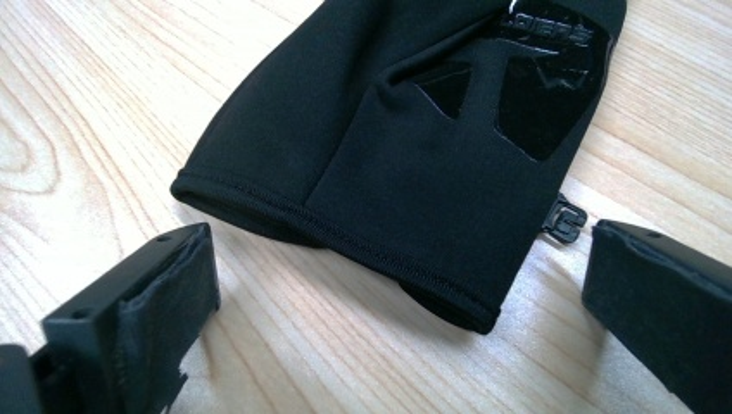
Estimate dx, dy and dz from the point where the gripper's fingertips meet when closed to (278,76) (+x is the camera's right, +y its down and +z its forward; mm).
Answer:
(-36, -47, 5)

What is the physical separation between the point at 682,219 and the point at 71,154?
18.5 centimetres

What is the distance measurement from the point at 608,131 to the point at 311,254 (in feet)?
0.339

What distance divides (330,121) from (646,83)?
4.50 inches

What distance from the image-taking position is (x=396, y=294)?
0.319ft

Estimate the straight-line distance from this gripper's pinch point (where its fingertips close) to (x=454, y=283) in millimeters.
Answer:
26

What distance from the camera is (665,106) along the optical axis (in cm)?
12.7

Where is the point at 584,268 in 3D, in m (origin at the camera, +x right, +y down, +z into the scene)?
(0.060, 0.017, 0.102)

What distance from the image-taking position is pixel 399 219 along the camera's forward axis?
91 mm

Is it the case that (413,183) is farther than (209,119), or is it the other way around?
(209,119)

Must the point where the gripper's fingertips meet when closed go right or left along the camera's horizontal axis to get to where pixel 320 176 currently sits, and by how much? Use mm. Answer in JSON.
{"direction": "left", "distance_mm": 20}

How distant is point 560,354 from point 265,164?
3.58 inches

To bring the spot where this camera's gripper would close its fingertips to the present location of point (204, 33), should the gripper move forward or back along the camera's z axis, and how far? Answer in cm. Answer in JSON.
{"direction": "forward", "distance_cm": 2.9}

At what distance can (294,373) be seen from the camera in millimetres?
88

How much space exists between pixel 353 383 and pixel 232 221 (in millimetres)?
53

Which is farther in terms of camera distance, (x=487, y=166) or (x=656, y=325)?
(x=487, y=166)

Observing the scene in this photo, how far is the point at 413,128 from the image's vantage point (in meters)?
0.100

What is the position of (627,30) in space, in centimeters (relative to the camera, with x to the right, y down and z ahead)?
(10.1, -6.8, 14.3)

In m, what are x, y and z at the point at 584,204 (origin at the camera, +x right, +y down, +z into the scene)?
(0.065, -0.001, 0.110)

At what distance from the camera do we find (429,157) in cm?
9.7

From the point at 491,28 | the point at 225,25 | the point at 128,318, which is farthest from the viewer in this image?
the point at 225,25

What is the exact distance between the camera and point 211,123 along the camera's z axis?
0.379ft

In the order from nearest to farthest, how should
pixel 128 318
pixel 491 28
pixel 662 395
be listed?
pixel 128 318
pixel 662 395
pixel 491 28

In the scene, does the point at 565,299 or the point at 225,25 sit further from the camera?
the point at 225,25

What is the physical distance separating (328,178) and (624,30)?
0.438ft

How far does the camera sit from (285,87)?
0.116m

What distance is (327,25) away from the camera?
121mm
